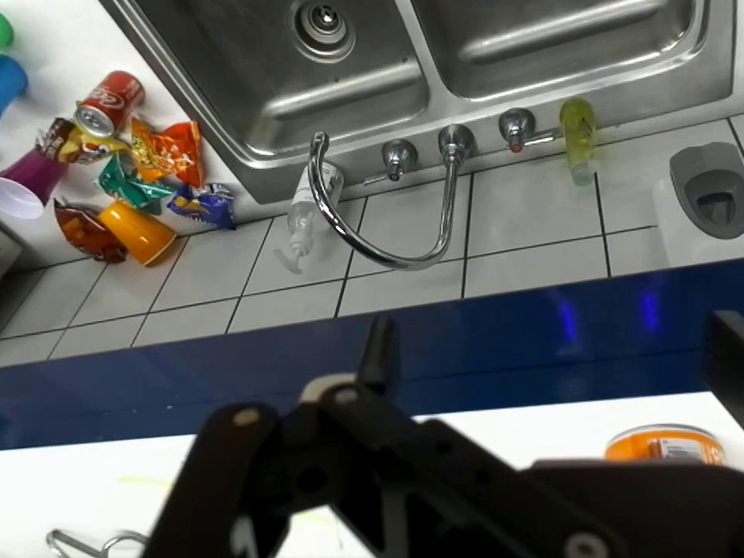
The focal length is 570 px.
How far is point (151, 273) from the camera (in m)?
1.12
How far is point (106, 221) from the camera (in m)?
1.08
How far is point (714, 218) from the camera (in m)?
0.63
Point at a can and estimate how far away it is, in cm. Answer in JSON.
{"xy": [103, 111], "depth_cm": 83.3}
